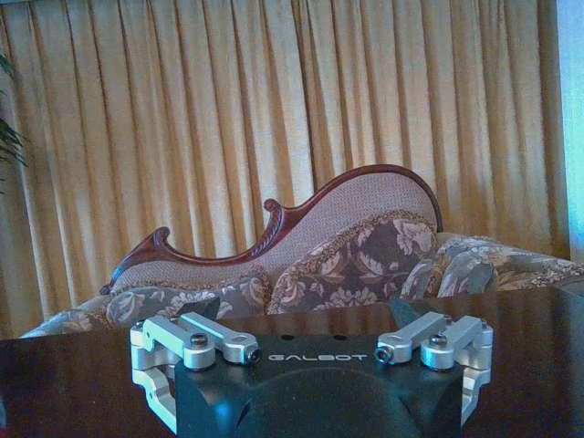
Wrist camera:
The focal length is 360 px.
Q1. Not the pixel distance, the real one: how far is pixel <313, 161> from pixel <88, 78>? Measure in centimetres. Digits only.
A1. 151.8

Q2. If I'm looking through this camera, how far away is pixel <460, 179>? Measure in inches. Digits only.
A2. 89.5

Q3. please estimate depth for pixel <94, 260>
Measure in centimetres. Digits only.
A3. 234.6

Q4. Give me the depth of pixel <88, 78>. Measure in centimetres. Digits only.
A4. 223.2

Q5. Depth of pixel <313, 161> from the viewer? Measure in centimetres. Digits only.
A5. 222.3

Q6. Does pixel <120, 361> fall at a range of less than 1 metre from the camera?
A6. Yes

